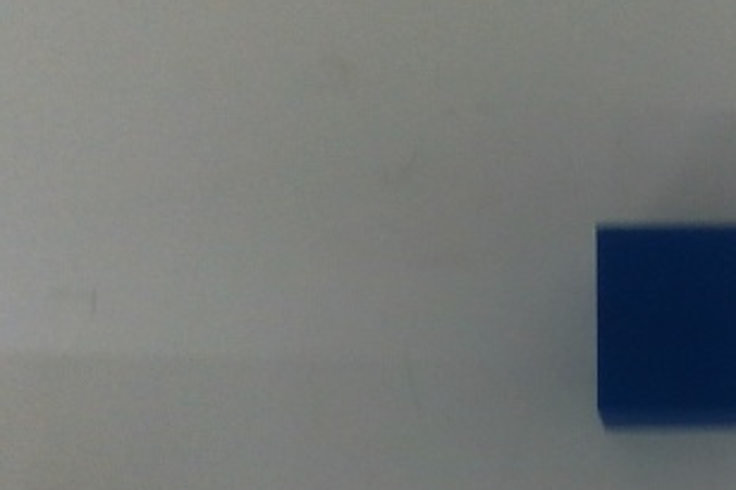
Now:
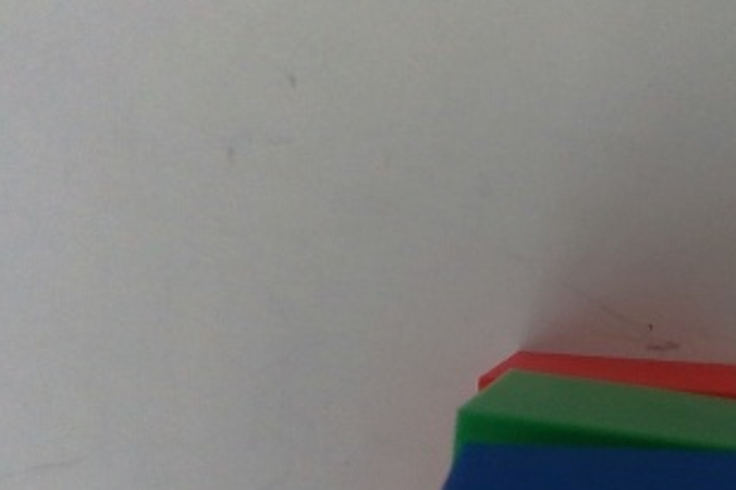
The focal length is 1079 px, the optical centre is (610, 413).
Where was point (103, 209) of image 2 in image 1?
out of view
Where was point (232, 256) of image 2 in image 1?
out of view
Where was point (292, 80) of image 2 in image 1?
out of view
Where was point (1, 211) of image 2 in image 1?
out of view
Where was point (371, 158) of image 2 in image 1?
out of view
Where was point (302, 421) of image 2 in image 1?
out of view
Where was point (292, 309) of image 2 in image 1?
out of view
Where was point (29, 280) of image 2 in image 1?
out of view
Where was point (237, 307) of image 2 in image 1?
out of view
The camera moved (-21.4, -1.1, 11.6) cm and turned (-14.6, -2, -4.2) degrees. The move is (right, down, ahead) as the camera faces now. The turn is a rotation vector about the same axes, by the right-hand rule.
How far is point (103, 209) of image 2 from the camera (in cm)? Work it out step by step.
In image 1: out of view, so can't triangulate
Estimated depth ≈ 21.6 cm
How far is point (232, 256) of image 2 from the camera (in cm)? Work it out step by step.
In image 1: out of view, so can't triangulate
Estimated depth ≈ 21.8 cm
